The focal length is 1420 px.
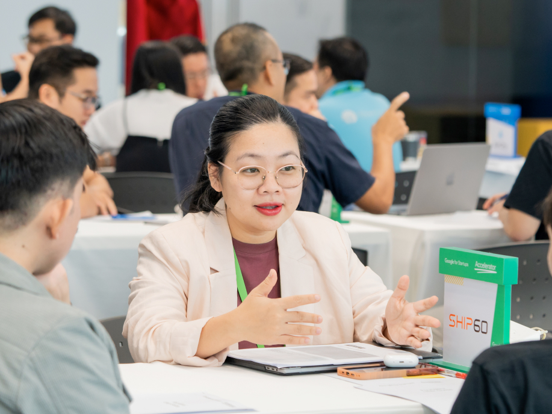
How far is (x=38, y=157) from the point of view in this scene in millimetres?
2091

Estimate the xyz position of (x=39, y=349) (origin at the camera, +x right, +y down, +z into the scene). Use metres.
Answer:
(-0.31, 0.19, 1.85)

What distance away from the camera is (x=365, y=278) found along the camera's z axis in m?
3.90

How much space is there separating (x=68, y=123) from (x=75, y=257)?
11.2 ft

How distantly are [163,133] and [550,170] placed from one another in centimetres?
346

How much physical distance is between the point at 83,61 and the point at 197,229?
3836 mm

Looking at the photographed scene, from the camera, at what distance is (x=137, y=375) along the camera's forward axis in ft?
9.63

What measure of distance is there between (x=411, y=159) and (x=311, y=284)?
30.4ft

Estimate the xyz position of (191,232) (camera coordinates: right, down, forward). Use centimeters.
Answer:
(-22, 7, 366)

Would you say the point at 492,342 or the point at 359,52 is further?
the point at 359,52

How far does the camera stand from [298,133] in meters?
3.98

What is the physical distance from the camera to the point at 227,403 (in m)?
2.53

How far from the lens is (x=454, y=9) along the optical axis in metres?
15.6

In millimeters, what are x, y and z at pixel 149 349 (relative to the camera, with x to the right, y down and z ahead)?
(-282, 319, 3176)

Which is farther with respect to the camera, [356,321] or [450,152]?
[450,152]

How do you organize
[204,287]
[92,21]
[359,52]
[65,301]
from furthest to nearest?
[92,21], [359,52], [204,287], [65,301]

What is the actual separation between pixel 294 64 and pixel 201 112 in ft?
6.44

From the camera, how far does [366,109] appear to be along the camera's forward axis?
9241 mm

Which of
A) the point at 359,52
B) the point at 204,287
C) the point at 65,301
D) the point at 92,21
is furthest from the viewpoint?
the point at 92,21

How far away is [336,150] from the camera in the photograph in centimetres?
567

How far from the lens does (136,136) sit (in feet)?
28.4

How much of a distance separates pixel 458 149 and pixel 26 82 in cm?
322

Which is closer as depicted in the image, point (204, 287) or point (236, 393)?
point (236, 393)
